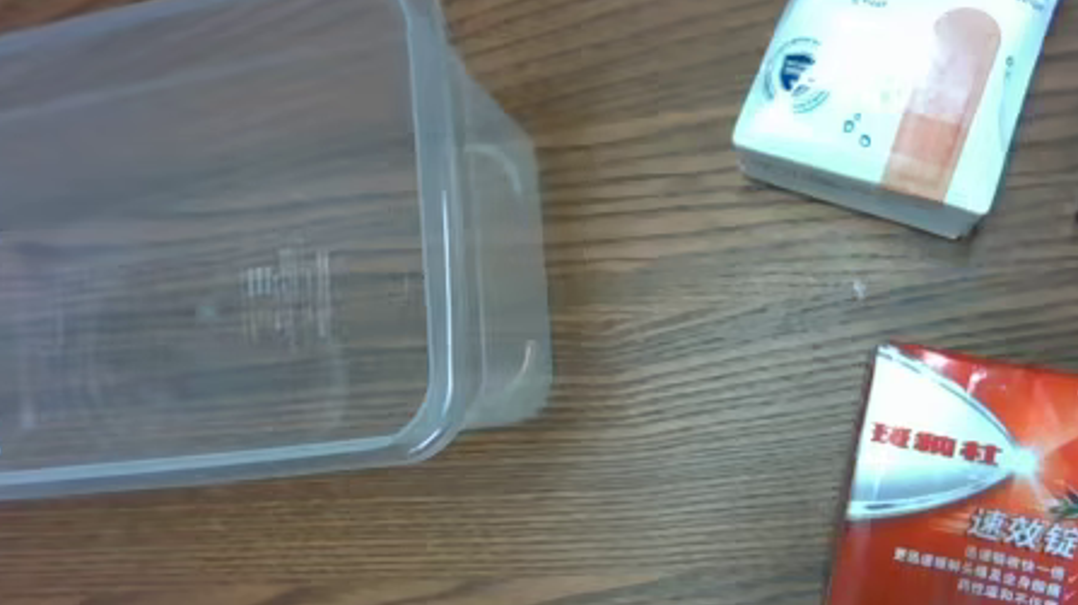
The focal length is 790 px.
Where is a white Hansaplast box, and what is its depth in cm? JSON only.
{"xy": [876, 128], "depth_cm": 22.9}
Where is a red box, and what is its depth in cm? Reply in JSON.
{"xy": [987, 442], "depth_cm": 22.5}
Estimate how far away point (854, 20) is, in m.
0.229
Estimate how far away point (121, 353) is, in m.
0.335
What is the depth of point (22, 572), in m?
0.345
